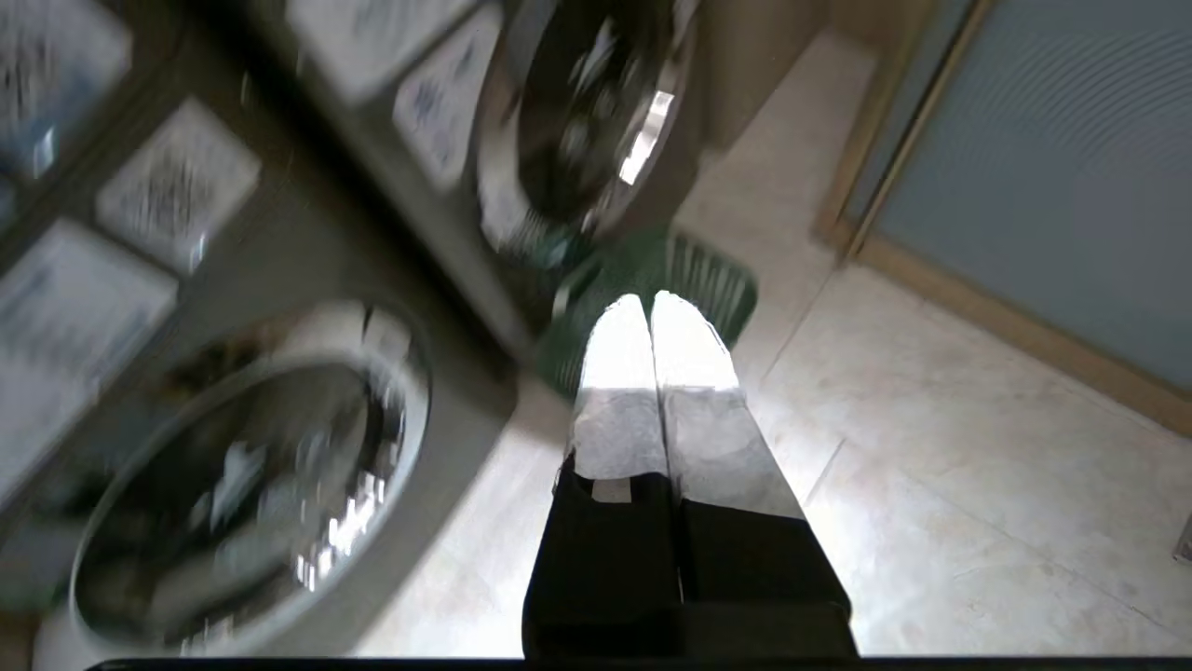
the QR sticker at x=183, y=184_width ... 0.114 m
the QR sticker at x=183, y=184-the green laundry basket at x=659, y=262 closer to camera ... The QR sticker
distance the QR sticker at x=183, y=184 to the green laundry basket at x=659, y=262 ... 0.882 m
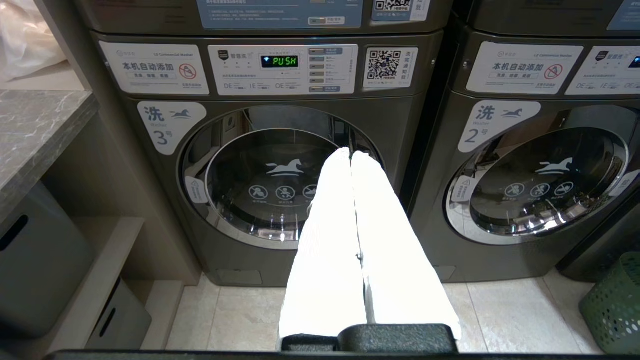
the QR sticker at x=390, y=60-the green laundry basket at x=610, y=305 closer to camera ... The QR sticker
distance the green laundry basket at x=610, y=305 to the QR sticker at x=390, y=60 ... 1.175 m
